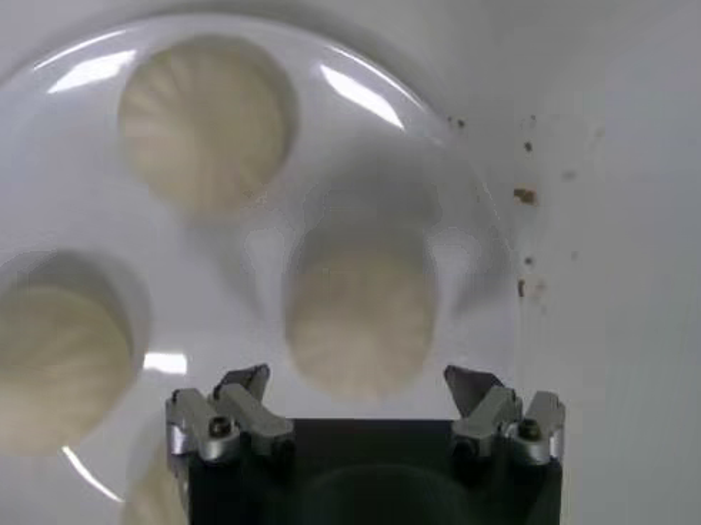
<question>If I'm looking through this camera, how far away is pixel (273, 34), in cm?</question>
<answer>22.0cm</answer>
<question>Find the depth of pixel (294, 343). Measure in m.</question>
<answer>0.256m</answer>
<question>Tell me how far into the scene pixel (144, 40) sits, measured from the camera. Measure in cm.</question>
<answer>22.1cm</answer>
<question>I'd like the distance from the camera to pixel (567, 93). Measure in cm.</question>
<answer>27.1cm</answer>
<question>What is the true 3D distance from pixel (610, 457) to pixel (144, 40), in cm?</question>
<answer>34.6cm</answer>
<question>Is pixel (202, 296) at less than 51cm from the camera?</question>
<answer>yes</answer>
